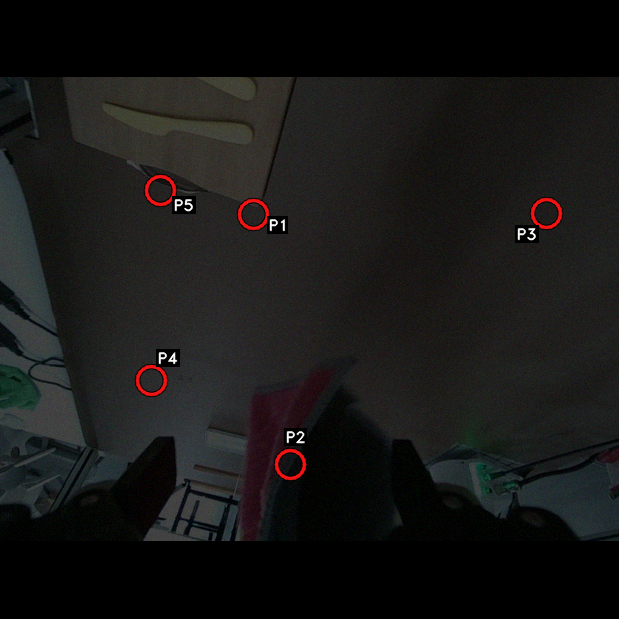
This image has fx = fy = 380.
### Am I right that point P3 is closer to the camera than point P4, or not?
Yes

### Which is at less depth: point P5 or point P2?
Point P2

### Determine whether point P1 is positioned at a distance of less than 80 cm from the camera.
Yes

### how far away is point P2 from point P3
Roughly 46 cm

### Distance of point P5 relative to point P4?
Roughly 54 cm

